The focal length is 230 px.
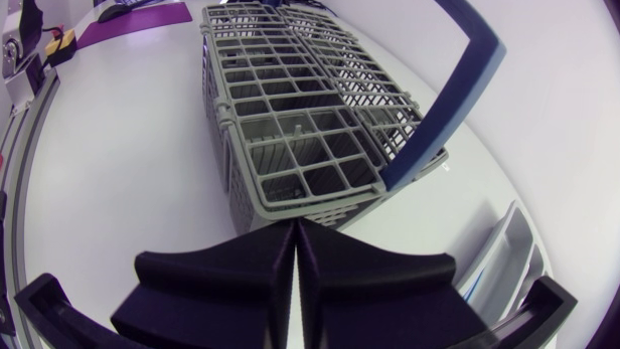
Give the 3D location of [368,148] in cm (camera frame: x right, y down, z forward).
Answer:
(3.8, -1.7, 14.4)

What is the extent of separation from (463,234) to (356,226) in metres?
0.184

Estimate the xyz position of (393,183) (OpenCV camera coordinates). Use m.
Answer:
(0.047, 0.005, 0.124)

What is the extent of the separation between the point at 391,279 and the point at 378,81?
177mm

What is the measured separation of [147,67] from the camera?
0.929ft

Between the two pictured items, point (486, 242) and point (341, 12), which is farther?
point (341, 12)

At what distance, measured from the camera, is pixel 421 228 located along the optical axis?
0.842 ft

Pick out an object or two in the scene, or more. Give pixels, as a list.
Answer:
- basket (299, 122)

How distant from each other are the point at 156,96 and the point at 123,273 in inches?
9.34

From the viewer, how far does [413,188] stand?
0.963 feet

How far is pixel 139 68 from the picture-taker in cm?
27.6

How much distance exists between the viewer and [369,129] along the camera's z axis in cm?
14.7

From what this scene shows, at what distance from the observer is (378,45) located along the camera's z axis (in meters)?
0.649

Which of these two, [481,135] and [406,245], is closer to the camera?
[406,245]

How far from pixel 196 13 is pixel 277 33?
1.689 feet

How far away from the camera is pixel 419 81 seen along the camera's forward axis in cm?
55.4

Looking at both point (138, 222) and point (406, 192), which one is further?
point (406, 192)

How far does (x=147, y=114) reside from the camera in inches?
9.15
